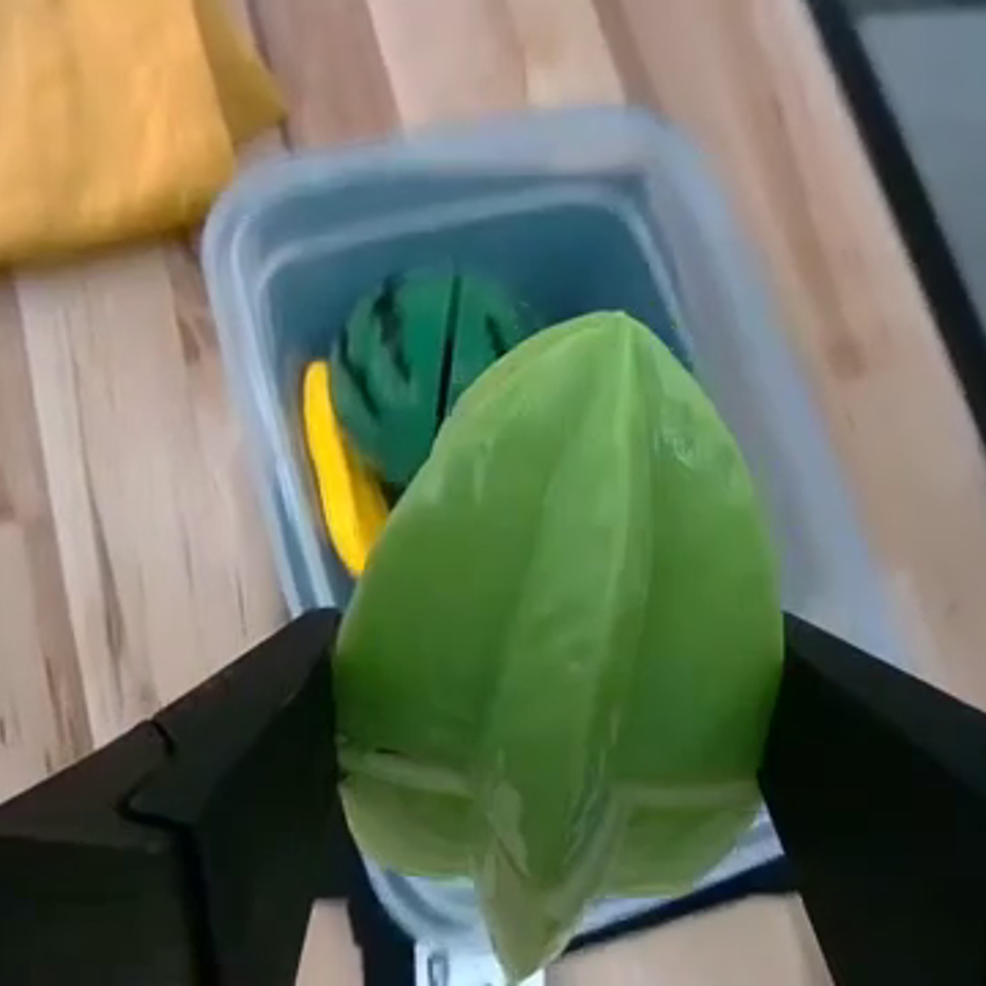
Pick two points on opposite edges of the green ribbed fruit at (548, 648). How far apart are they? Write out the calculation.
Actual span ≈ 5.9 cm
Opposite edges: (438, 437), (678, 896)
Apparent span = √((678 − 438)² + (896 − 437)²) = 518 px
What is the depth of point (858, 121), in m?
0.355
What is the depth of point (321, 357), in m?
0.260
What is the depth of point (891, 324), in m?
0.333
